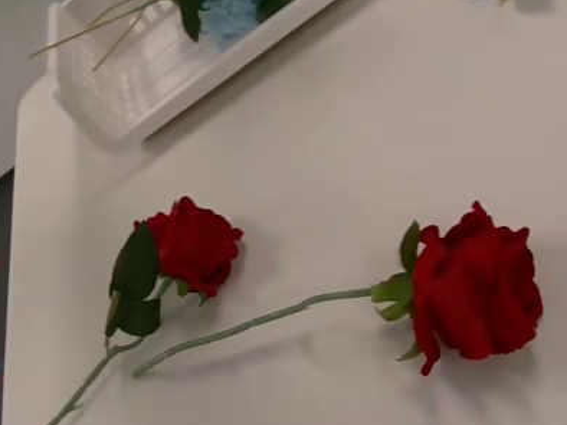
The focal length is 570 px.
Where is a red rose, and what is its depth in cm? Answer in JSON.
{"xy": [477, 287], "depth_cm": 27.8}
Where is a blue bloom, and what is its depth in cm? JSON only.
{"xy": [229, 5], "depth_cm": 63.4}
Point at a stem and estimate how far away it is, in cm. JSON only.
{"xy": [350, 293], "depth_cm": 35.7}
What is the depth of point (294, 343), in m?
0.394
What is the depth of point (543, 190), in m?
0.350
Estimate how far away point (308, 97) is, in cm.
53.8
